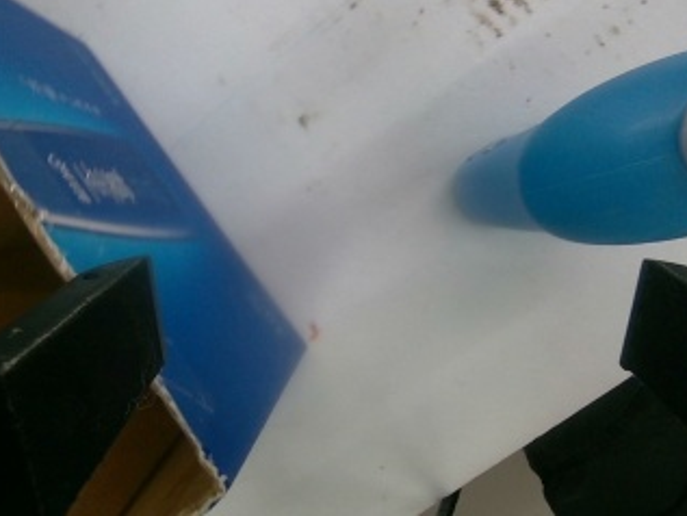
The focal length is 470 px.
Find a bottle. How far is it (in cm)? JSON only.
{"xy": [664, 157], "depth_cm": 12.3}
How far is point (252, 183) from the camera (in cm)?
30.3
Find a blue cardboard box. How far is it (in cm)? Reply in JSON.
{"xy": [14, 87], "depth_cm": 18.3}
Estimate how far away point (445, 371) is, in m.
0.308
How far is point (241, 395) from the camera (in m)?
0.195
